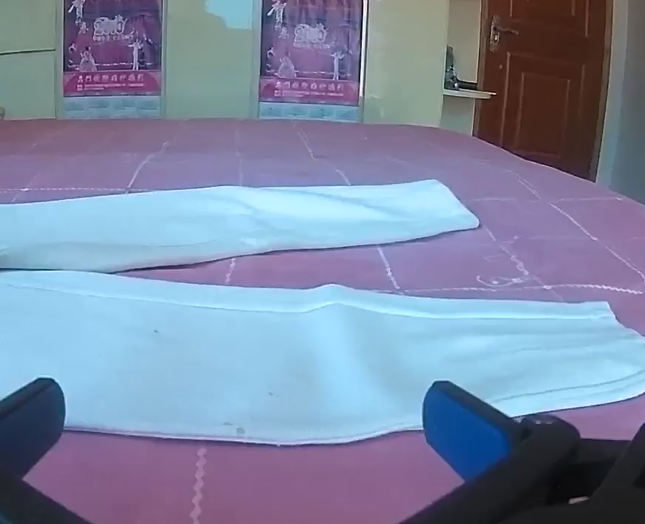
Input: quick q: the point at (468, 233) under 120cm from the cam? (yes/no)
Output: yes
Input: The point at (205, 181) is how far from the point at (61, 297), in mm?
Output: 389mm
